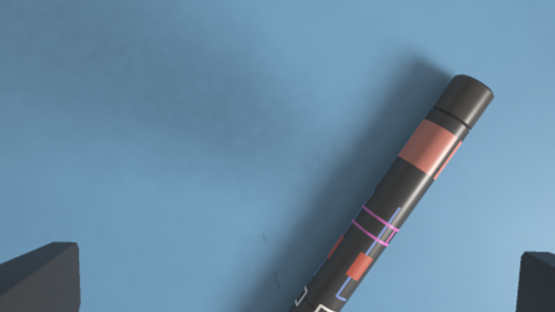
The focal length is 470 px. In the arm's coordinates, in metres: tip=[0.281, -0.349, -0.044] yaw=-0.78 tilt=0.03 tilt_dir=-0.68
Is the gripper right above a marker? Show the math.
Marker: at (376, 223)
Spot straight below the gripper: (284, 230)
Offset right in the image ≈ 0.027 m
Offset up in the image ≈ 0.006 m
Image right, in the arm's axes = (cos(yaw), sin(yaw)) = (cos(-0.78), sin(-0.78)) = (0.711, -0.703)
Image up, in the arm's axes = (-sin(yaw), cos(yaw)) = (0.703, 0.711)
Move = offset right × image right + offset up × image up = 0.027 × (0.711, -0.703) + 0.006 × (0.703, 0.711) = (0.023, -0.015) m
New position = tip + move = (0.281, -0.349) + (0.023, -0.015) = (0.304, -0.364) m
Length of the move = √(0.023² + (-0.015)²) = 0.027 m
Lined up (within 0.02 m)? 0.027 ≥ 0.02, so no
